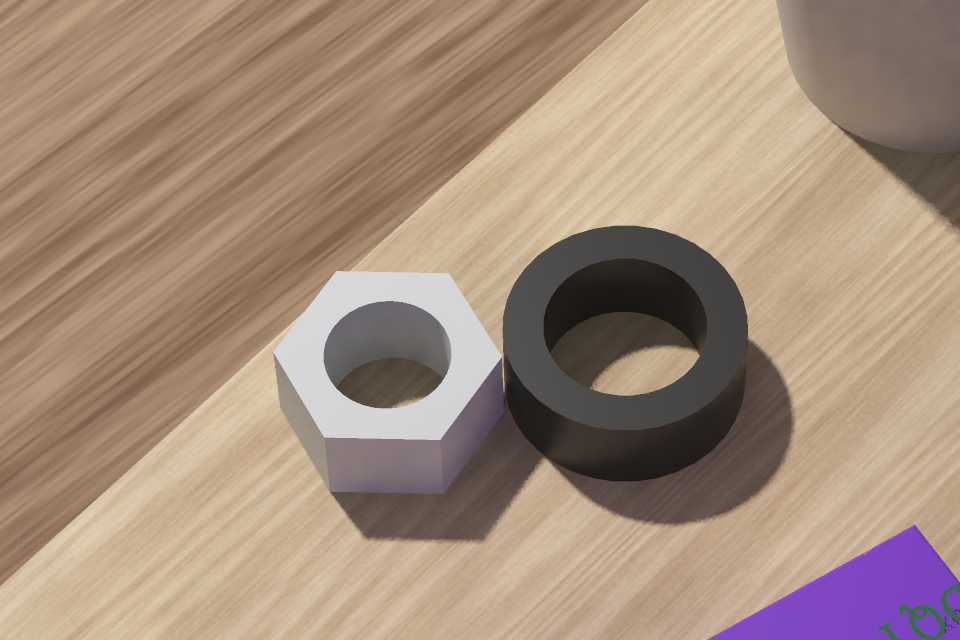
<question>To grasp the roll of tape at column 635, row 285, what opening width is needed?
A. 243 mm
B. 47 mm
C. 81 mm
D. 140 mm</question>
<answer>B</answer>
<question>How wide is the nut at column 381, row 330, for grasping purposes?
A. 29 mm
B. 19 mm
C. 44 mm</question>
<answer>C</answer>
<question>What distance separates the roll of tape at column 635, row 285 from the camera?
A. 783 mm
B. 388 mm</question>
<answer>A</answer>
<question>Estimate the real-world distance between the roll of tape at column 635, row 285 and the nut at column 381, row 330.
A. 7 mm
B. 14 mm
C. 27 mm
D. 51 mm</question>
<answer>D</answer>
